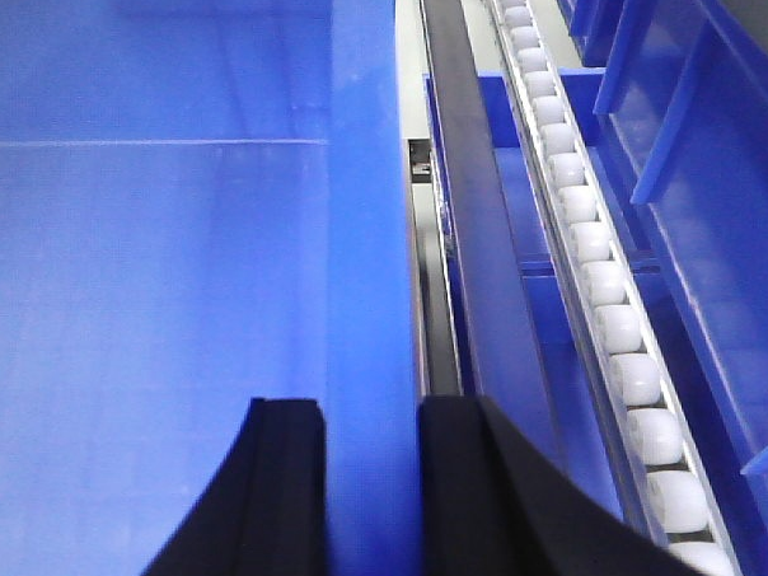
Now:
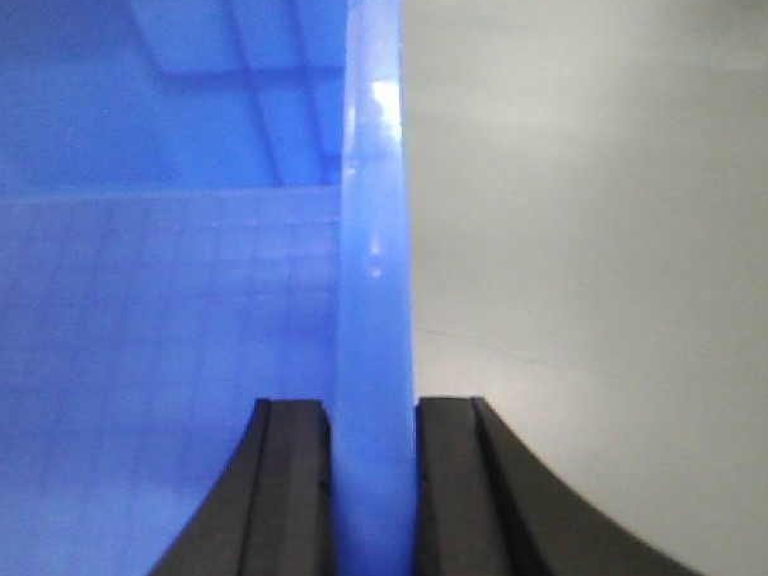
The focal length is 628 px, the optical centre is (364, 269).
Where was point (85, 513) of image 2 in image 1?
[16, 447]
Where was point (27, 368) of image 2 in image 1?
out of view
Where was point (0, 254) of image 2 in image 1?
out of view
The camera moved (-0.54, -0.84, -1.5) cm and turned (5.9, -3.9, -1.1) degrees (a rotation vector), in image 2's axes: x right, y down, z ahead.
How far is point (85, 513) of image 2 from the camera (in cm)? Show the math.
Match in image 1: (16, 447)
Lens distortion: small
With the camera's turn undone = (16, 447) rotated by (-5.9, 3.9, 1.1) degrees = (55, 505)
Disparity in x = 55 - 85 = -30 px
Pixels from centre = 55 - 364 = -309 px
Depth = (focal length · move right - pixels from centre · move ahead) / disparity = (628 · (-0.54) - (-309) · (-1.5)) / (-30) = (-339.12 - 463.5) / (-30) = -802.62 / (-30) = 26.8 cm
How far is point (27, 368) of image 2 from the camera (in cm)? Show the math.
Match in image 1: out of view, so can't triangulate
Depth ≈ 30.6 cm
